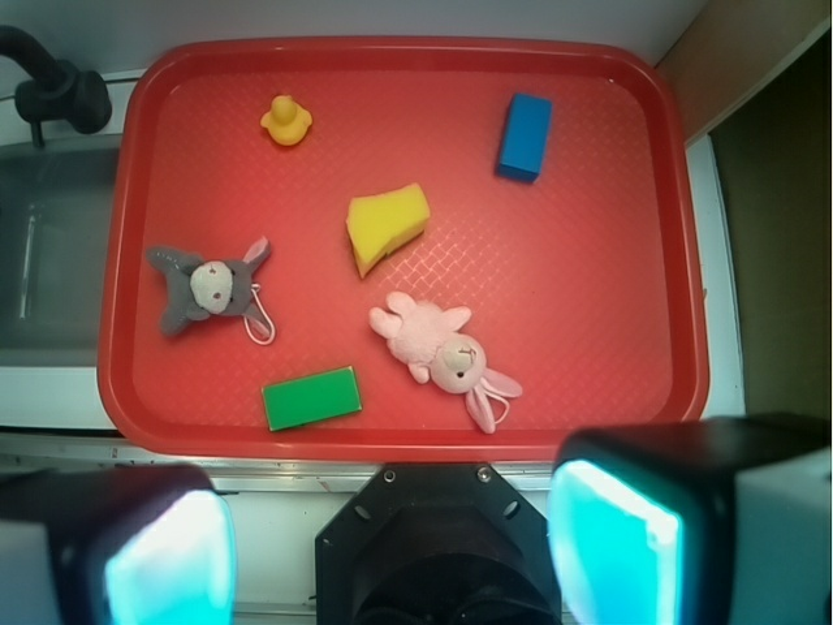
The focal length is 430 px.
If the pink plush bunny at pixel (443,354) and the yellow rubber duck at pixel (285,119) are sorted by x with reverse=True, which ends up last, the pink plush bunny at pixel (443,354) or the yellow rubber duck at pixel (285,119)?
Answer: the yellow rubber duck
If paint floods the photo upward from the bottom, does the yellow sponge wedge at pixel (387,227) stay clear of it longer than the pink plush bunny at pixel (443,354)?
Answer: yes
After a left-right flip of the image, is the pink plush bunny at pixel (443,354) to the right or left of the yellow rubber duck at pixel (285,119)?
Answer: left
Printing this photo line by line beginning at the top, would the pink plush bunny at pixel (443,354) start printing later than the yellow sponge wedge at pixel (387,227)?
Answer: yes
